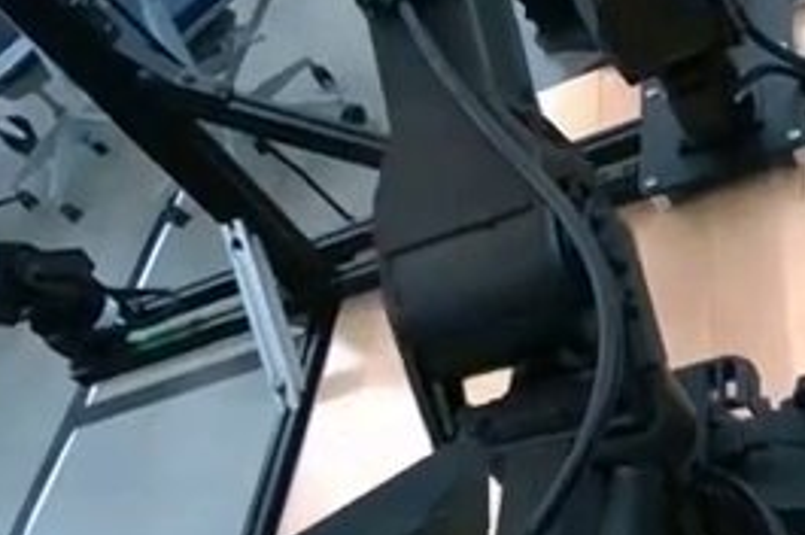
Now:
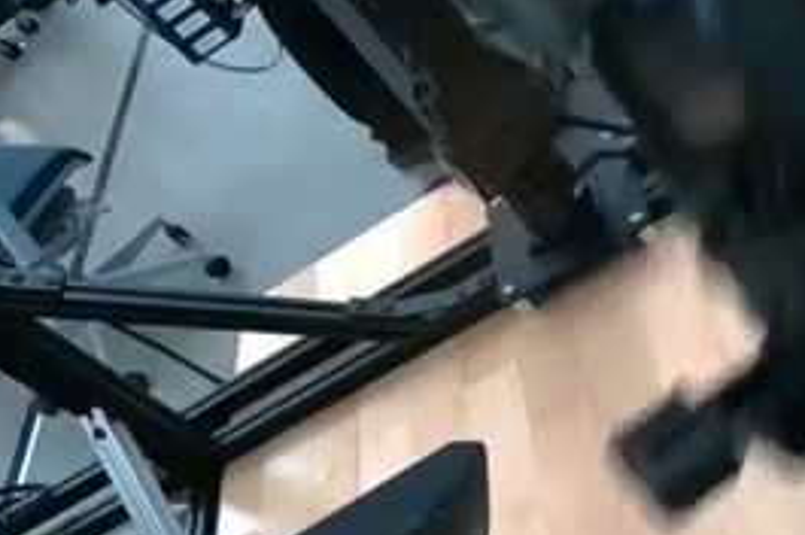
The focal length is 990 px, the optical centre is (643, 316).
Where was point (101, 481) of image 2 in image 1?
[230, 290]
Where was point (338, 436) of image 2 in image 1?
hidden
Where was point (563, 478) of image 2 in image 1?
hidden
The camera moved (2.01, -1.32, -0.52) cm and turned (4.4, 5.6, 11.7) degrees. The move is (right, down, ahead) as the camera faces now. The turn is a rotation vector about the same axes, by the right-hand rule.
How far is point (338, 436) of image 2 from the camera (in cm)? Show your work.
Match in image 1: hidden, so can't triangulate
Depth by eye ≈ 74.2 cm
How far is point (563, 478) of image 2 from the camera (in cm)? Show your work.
Match in image 1: hidden, so can't triangulate
Depth by eye ≈ 60.9 cm
